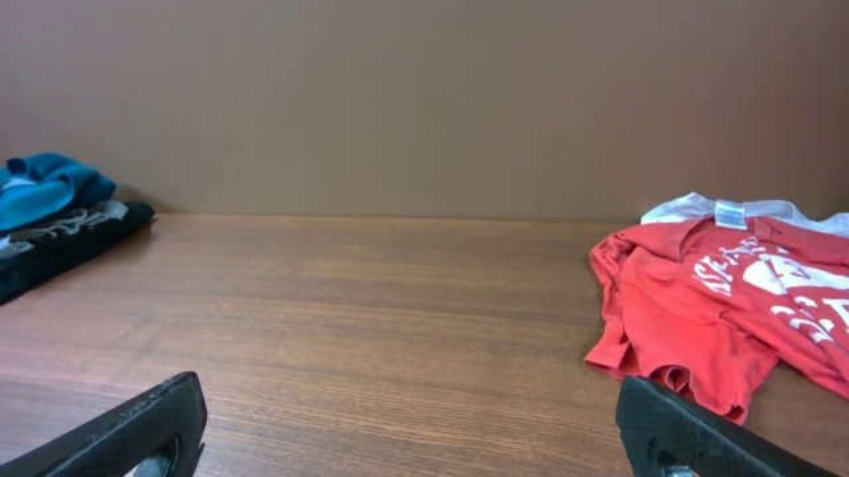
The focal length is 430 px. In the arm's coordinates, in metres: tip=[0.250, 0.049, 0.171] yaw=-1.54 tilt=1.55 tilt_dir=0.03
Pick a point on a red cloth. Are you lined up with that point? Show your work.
Red cloth: pixel (726, 297)
Spot straight below the gripper: below the image
Gap right in the image ≈ 0.268 m
Gap up in the image ≈ 0.260 m
Image right, in the arm's axes = (cos(yaw), sin(yaw)) = (cos(-1.54), sin(-1.54)) = (0.031, -1.000)
Image up, in the arm's axes = (-sin(yaw), cos(yaw)) = (1.000, 0.031)
Move = gap right × image right + gap up × image up = 0.268 × (0.031, -1.000) + 0.260 × (1.000, 0.031) = (0.268, -0.260) m
Goal = tip + move = (0.250, 0.049) + (0.268, -0.260) = (0.518, -0.211) m
Distance to move = √(0.268² + (-0.260)²) = 0.373 m
Lined up (within 0.02 m)? 0.373 ≥ 0.02, so no
